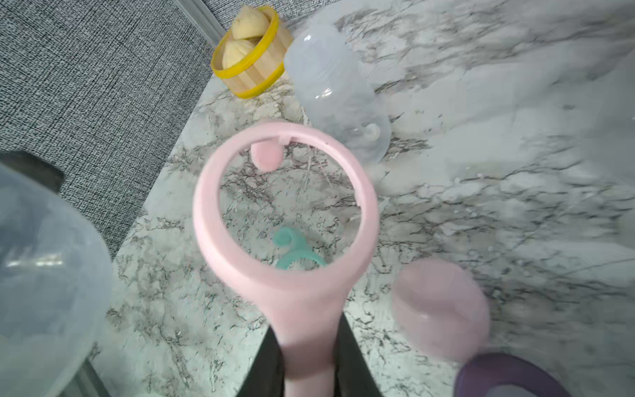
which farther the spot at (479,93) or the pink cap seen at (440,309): spot at (479,93)
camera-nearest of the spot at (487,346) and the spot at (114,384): spot at (487,346)
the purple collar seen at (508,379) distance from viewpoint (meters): 0.161
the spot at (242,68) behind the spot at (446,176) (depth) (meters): 0.179
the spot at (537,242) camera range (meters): 0.192
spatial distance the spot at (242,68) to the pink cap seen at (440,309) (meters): 0.443
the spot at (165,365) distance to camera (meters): 0.312
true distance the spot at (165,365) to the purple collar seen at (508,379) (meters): 0.363
